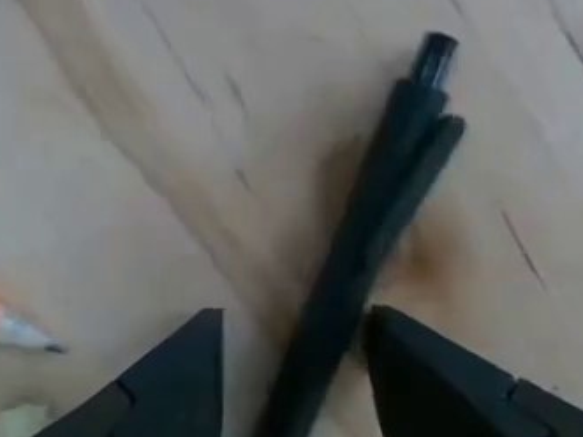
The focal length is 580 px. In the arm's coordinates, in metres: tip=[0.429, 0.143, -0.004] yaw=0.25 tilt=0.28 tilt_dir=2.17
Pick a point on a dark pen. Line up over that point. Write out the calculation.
Dark pen: pixel (356, 277)
Spot straight below the gripper: (307, 332)
Gap right in the picture ≈ 0.009 m
Gap up in the picture ≈ 0.011 m
Picture right, in the arm's axes = (cos(yaw), sin(yaw)) = (cos(0.25), sin(0.25)) = (0.969, 0.247)
Picture up, in the arm's axes = (-sin(yaw), cos(yaw)) = (-0.247, 0.969)
Move = gap right × picture right + gap up × picture up = 0.009 × (0.969, 0.247) + 0.011 × (-0.247, 0.969) = (0.006, 0.013) m
New position = tip + move = (0.429, 0.143) + (0.006, 0.013) = (0.435, 0.156) m
Length of the move = √(0.006² + 0.013²) = 0.014 m
Lined up before moving (within 0.02 m)? 0.014 < 0.02, so yes
